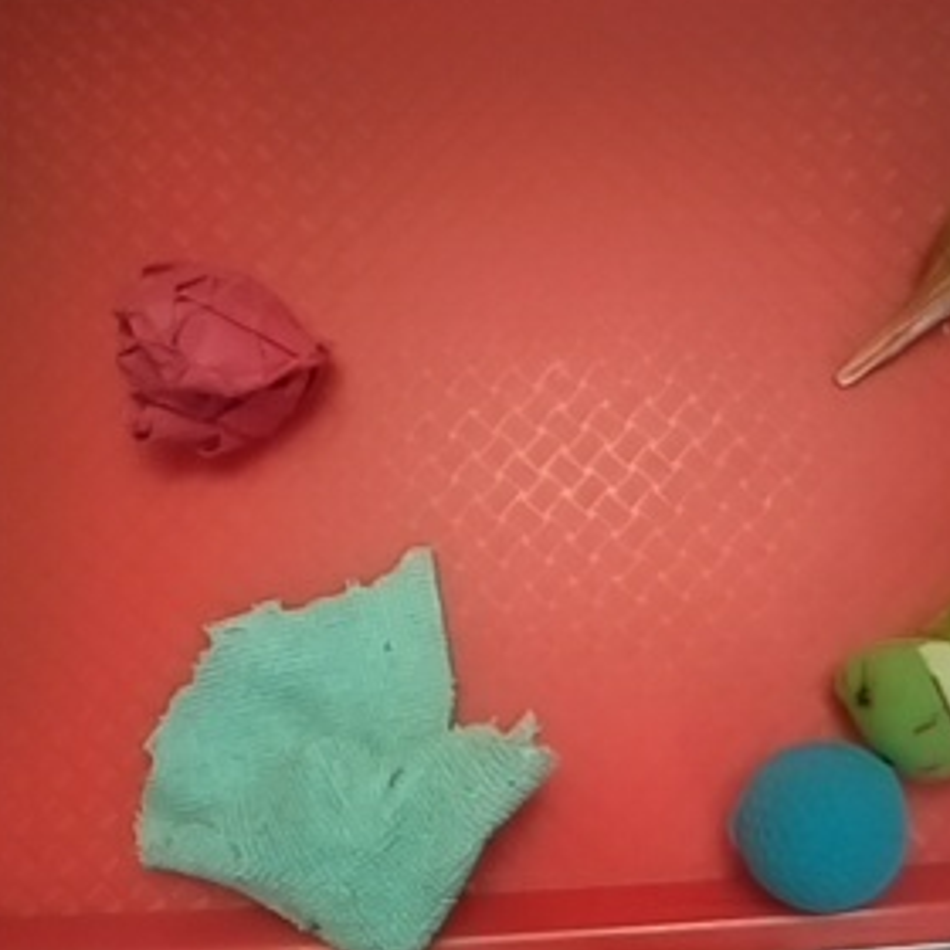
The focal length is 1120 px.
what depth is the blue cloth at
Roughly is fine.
0.26 metres

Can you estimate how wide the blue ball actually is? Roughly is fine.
0.04 metres

